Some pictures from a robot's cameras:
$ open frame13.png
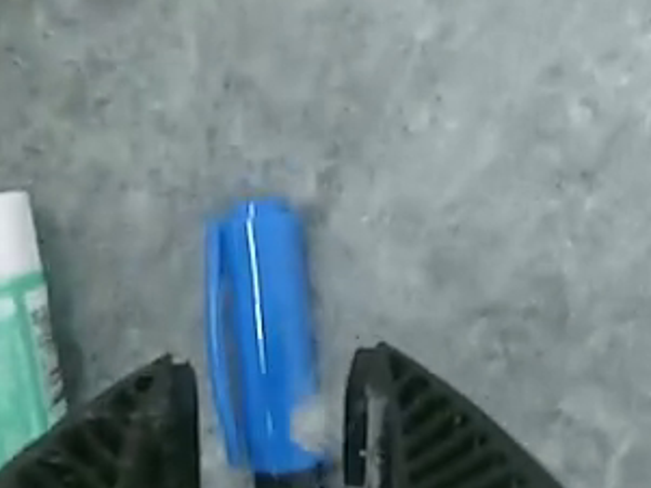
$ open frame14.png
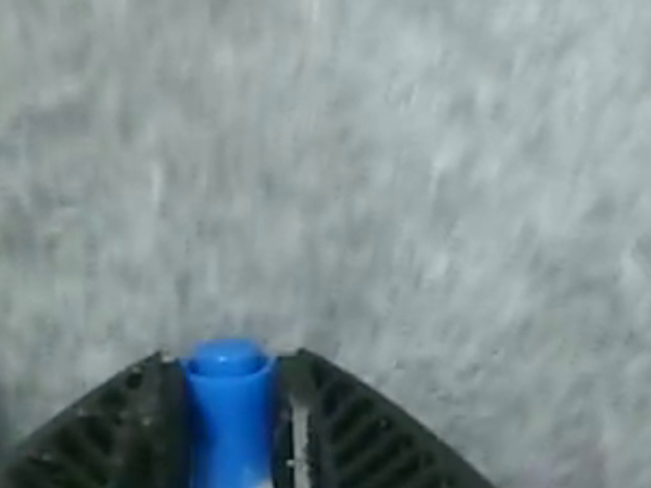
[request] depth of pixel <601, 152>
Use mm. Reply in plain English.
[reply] The distance from the camera to pixel <601, 152> comes out to 123 millimetres.
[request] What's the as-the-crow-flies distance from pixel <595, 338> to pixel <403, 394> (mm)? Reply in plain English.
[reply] Measured point to point, pixel <595, 338> and pixel <403, 394> are 26 millimetres apart.
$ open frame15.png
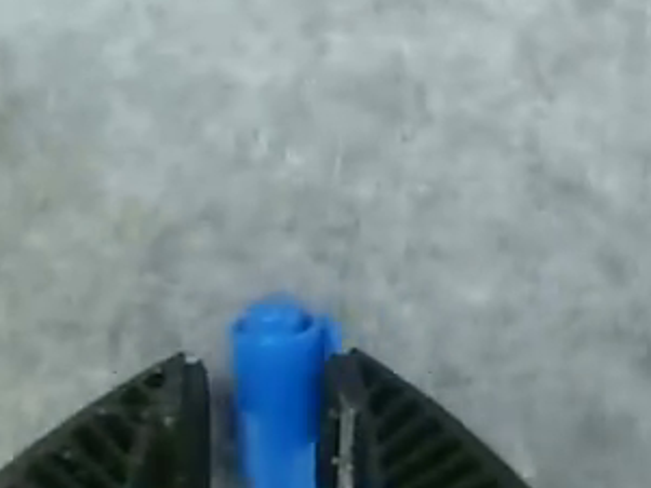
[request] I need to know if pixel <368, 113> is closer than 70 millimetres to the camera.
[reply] No.
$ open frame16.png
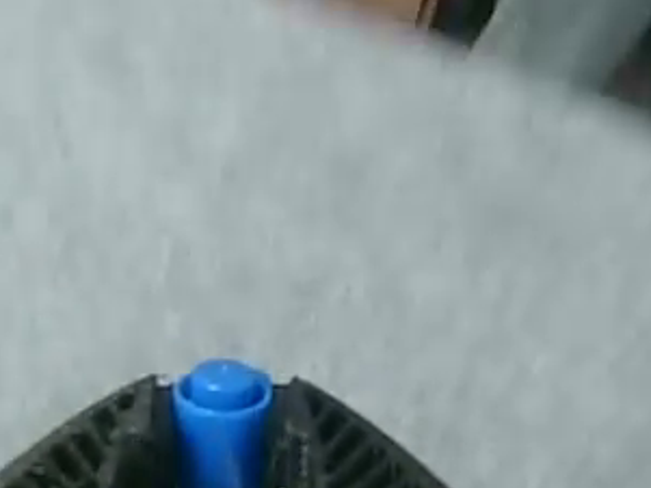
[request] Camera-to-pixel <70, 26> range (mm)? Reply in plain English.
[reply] Pixel <70, 26> has a depth from the camera of 418 millimetres.
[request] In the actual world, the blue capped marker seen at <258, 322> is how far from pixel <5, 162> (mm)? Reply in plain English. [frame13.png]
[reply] The straight-line distance between the blue capped marker seen at <258, 322> and pixel <5, 162> is 47 millimetres.
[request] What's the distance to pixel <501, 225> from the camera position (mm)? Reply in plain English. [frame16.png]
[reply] The camera depth at pixel <501, 225> is 397 millimetres.
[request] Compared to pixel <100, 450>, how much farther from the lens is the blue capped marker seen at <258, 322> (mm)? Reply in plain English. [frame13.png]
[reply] Along the optical axis, the blue capped marker seen at <258, 322> is offset behind pixel <100, 450> by 31 millimetres.
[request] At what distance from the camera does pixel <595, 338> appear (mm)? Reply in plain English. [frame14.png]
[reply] Judging by eye, pixel <595, 338> is 128 millimetres from the camera.
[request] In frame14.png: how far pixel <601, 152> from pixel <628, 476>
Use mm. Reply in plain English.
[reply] Straight-line distance, pixel <601, 152> to pixel <628, 476>: 44 millimetres.
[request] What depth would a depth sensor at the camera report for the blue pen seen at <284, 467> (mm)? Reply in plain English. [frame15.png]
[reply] Seen from the camera, the blue pen seen at <284, 467> lies at a depth of 122 millimetres.
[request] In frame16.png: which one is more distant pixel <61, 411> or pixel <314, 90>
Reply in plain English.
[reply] Between pixel <61, 411> and pixel <314, 90>, the greater distance from the camera belongs to pixel <314, 90>.
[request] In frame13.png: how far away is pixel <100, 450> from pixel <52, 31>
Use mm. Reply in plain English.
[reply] Measured point to point, pixel <52, 31> and pixel <100, 450> are 70 millimetres apart.
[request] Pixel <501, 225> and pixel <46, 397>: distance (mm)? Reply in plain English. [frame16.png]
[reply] Measured in 3D, the distance from pixel <501, 225> to pixel <46, 397> is 188 millimetres.
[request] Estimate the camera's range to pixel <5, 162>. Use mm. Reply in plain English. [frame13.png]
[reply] The distance from the camera to pixel <5, 162> is 149 millimetres.
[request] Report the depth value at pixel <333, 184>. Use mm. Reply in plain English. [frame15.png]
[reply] In camera coordinates, pixel <333, 184> has a depth of 125 millimetres.
